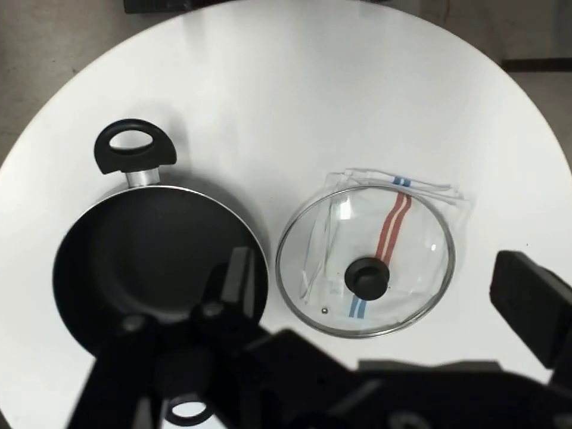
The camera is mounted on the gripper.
Operator: From where this photo was taken, how far away is the folded dish towel at (x=426, y=186)? No need to be exact. Say it as you would aloud.
Robot: six hundred seven millimetres
Operator: Quick one: depth of the round white table at (x=325, y=89)? No need to be exact. Say it as you would aloud.
Robot: five hundred fifty-eight millimetres
Operator: What's the depth of the surface at (x=466, y=155) in this frame? No need to be exact. Say it as you would aloud.
Robot: five hundred ninety-eight millimetres
Operator: Tell me the distance between the camera and the surface at (x=32, y=54). No need to be exact. Say it as you would aloud.
Robot: one thousand one hundred fifty-nine millimetres
Operator: If you measured straight from the folded dish towel at (x=426, y=186) to the black knob at (x=370, y=282) with a ruler, what would you get? No need to be exact. Say it as you would aloud.
Robot: one hundred fifty-six millimetres
